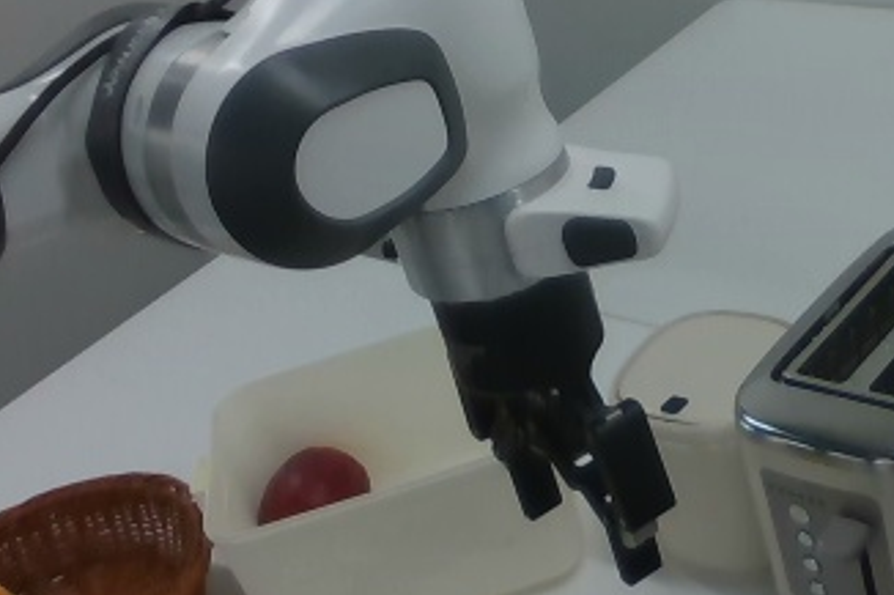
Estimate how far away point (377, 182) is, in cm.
65.0
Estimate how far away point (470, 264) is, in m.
0.73
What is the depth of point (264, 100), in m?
0.62
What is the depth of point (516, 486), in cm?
87.1
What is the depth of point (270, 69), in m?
0.63
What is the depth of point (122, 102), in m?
0.67
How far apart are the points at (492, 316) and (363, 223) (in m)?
0.11
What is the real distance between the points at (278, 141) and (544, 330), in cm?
17.6
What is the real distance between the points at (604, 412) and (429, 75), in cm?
18.7
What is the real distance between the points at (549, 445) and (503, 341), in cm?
6.4
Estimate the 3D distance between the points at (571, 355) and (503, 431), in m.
0.08
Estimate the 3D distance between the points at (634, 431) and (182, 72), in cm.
25.4
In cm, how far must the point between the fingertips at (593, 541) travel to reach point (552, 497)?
4.5
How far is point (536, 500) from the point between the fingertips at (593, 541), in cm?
4.5
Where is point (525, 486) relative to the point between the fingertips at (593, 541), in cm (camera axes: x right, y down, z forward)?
-3.7, -2.6, 2.0
